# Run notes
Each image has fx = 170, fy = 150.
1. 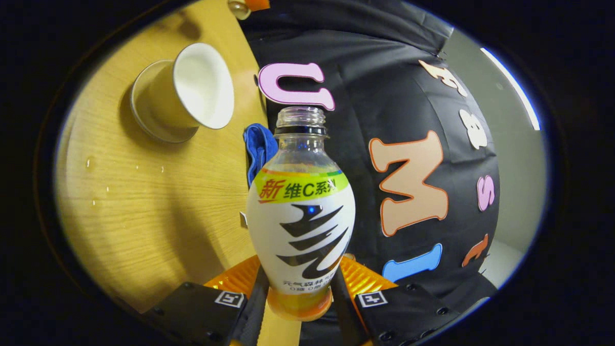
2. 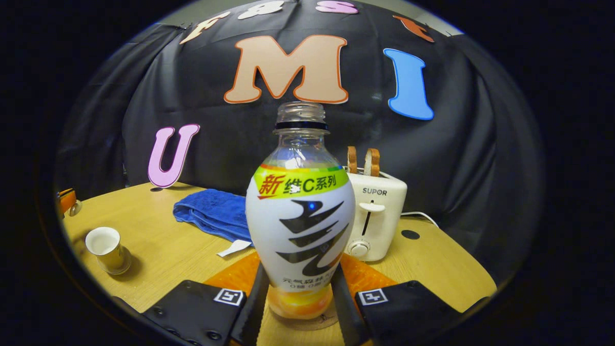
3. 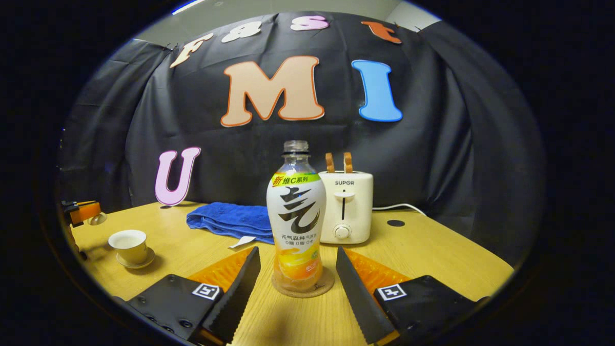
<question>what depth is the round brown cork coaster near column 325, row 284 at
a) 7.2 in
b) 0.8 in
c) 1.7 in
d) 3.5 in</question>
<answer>a</answer>
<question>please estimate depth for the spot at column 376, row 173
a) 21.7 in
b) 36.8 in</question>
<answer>a</answer>
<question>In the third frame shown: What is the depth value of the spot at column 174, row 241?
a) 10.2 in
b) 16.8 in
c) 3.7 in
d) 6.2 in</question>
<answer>a</answer>
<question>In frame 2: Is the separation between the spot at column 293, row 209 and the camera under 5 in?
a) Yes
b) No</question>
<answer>a</answer>
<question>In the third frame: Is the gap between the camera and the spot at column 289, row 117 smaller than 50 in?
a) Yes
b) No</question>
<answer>a</answer>
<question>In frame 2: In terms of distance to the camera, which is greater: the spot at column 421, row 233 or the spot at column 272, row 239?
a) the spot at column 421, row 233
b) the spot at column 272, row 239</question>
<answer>a</answer>
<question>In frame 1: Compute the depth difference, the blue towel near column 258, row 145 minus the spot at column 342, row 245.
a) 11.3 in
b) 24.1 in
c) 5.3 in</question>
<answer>a</answer>
